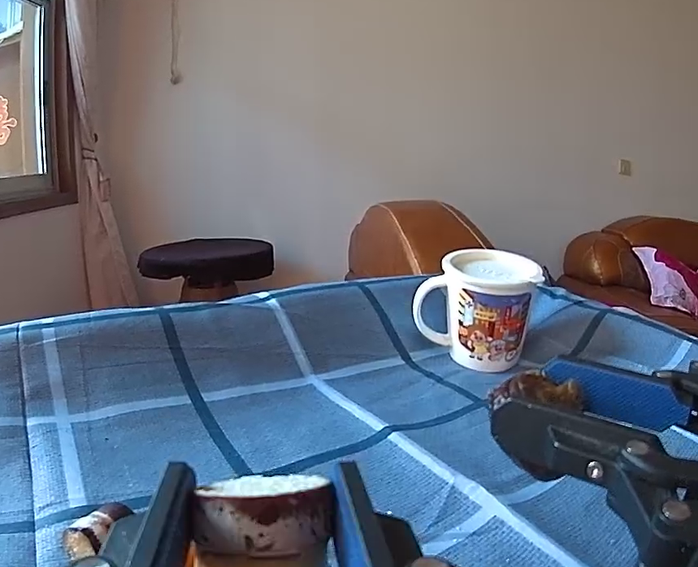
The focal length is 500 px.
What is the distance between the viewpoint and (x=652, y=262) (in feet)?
6.996

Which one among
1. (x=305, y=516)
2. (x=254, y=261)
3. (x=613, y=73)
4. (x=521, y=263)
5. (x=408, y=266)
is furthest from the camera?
(x=613, y=73)

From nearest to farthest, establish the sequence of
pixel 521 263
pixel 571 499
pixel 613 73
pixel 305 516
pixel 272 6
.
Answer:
pixel 305 516
pixel 571 499
pixel 521 263
pixel 272 6
pixel 613 73

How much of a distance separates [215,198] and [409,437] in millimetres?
2335

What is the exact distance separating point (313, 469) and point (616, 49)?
311.7cm

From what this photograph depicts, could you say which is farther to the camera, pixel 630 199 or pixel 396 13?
pixel 630 199

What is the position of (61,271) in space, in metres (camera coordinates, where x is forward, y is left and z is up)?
(1.978, 1.285, 0.084)

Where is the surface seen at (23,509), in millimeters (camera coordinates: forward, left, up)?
(220, 185, -128)

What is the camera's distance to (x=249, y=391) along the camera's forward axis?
0.385 metres

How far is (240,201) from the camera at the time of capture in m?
2.498

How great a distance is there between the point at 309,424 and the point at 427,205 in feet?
4.418

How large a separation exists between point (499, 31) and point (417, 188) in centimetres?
102.5

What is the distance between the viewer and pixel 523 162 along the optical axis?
100.19 inches

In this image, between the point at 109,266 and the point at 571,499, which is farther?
the point at 109,266

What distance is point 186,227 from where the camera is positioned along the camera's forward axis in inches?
98.24

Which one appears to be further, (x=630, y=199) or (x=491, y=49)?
(x=630, y=199)

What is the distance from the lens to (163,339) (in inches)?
15.53

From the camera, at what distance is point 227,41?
2307 mm

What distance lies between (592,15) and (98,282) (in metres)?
3.146

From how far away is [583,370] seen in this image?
0.166 m

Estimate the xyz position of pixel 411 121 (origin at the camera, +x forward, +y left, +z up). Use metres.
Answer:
(2.463, -0.341, 0.835)

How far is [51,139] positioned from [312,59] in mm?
1328

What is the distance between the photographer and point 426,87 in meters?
2.427
